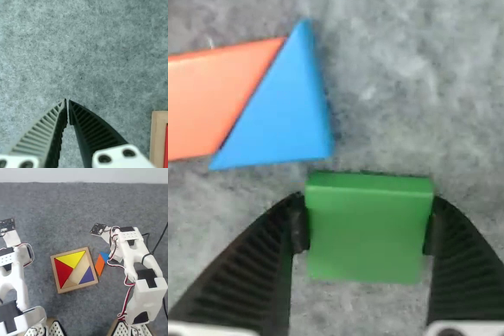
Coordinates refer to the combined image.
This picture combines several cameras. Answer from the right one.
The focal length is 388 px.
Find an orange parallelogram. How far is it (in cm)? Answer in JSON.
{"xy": [170, 107], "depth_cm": 9.6}
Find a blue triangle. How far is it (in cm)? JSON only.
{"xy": [278, 111], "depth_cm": 9.7}
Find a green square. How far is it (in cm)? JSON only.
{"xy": [368, 228], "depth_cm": 11.1}
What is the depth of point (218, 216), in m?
0.12
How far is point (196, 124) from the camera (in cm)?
9.8
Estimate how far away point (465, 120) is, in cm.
10.7
